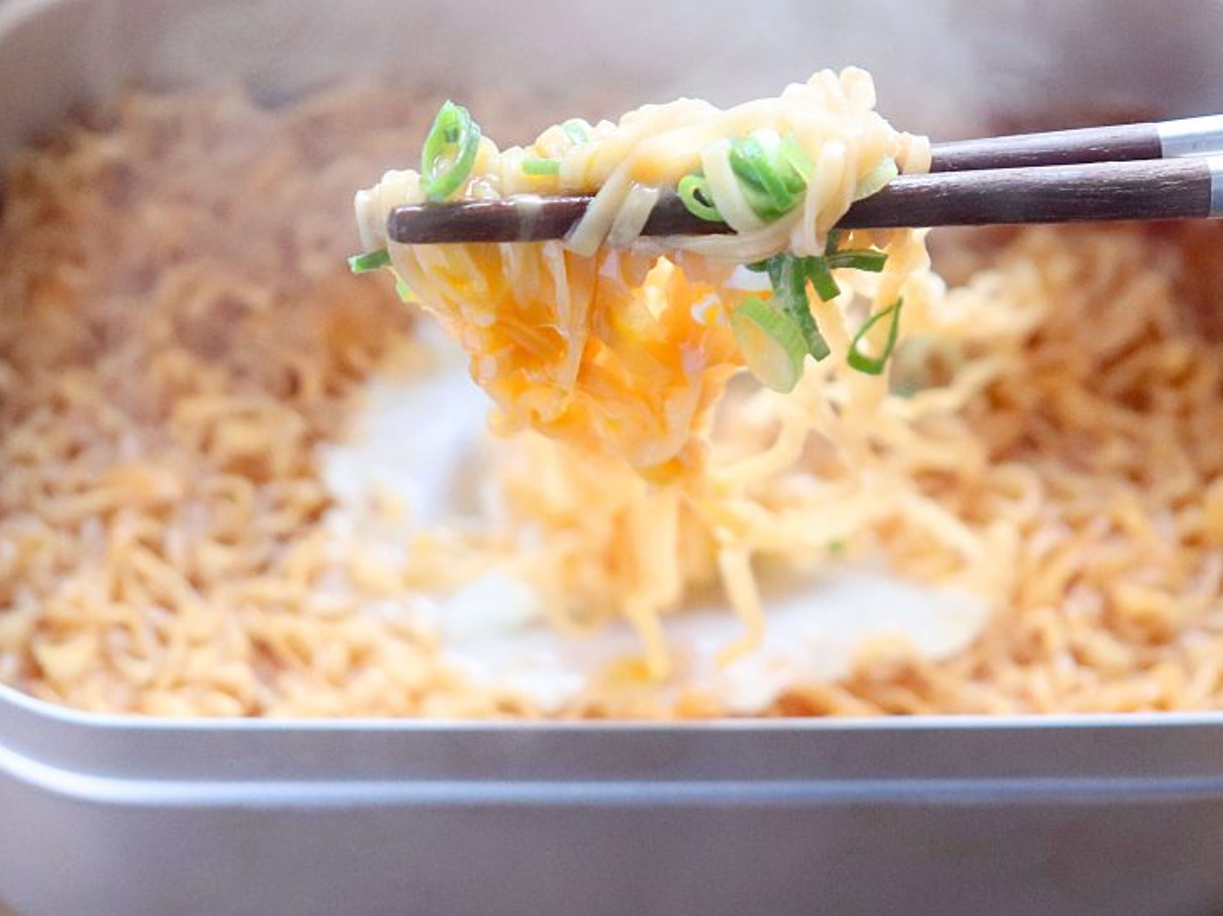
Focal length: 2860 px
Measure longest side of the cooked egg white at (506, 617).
7.2 cm
